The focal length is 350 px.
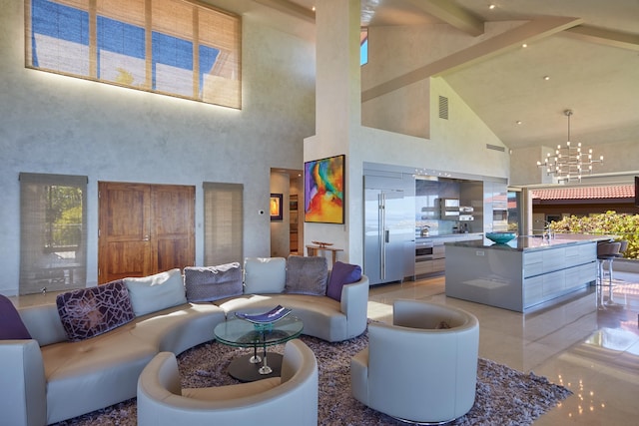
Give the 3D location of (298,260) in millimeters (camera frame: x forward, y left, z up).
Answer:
(4836, 294, -656)

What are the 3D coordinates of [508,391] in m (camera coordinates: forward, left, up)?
(2.84, -1.52, -1.44)

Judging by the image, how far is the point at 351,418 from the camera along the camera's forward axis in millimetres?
2479

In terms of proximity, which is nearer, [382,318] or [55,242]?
[382,318]

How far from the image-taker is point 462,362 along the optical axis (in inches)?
94.6

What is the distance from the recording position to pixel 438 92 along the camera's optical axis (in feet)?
25.8

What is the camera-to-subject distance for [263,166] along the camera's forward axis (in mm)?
8820

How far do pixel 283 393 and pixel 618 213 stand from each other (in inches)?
426

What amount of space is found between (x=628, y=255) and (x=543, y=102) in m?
4.18

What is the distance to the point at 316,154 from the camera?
6.98 meters

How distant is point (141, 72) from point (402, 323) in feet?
23.3

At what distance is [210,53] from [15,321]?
23.0ft

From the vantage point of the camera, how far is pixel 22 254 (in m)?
6.15

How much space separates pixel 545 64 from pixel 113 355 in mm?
8119

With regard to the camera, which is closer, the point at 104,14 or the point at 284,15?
the point at 104,14

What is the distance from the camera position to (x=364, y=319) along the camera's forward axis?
413 cm

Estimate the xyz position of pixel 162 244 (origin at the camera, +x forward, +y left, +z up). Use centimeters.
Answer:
(746, 332, -68)

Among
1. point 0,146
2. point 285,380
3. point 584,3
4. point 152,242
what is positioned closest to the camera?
point 285,380

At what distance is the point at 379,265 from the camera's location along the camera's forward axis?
6.82 metres

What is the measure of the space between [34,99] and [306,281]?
5.85 metres

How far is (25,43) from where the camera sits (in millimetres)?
6129

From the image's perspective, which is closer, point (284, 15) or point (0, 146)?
point (0, 146)

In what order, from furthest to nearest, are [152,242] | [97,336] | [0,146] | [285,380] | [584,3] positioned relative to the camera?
[152,242] → [0,146] → [584,3] → [97,336] → [285,380]
